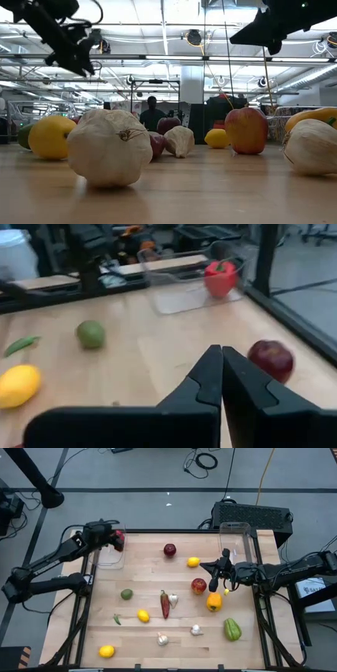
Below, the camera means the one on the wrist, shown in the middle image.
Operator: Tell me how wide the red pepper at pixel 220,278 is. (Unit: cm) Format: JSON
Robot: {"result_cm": 7.7}
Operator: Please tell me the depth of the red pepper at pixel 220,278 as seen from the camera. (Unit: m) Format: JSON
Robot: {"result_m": 0.585}
